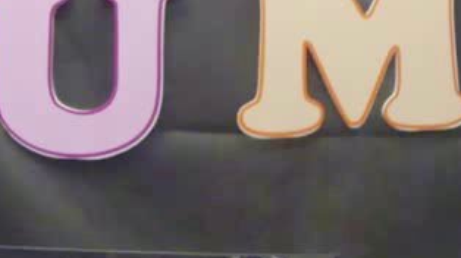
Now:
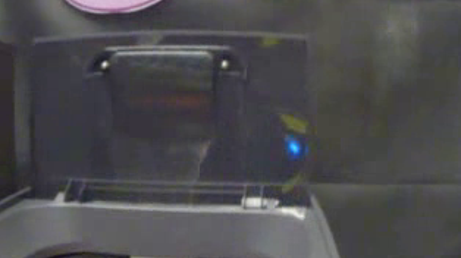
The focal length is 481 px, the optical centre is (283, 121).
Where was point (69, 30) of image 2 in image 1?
[17, 179]
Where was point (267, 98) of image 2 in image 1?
out of view
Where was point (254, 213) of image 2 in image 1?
out of view
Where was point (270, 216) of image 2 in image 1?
out of view
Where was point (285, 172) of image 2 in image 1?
out of view
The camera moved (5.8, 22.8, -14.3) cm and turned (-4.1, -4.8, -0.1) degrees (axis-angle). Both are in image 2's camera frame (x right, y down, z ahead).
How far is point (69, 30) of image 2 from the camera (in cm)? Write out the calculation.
In image 1: (17, 179)
Lens distortion: too large to triangulate
Depth by eye: about 78.6 cm
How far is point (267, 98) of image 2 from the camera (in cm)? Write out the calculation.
In image 1: out of view, so can't triangulate
Depth by eye: about 57.6 cm
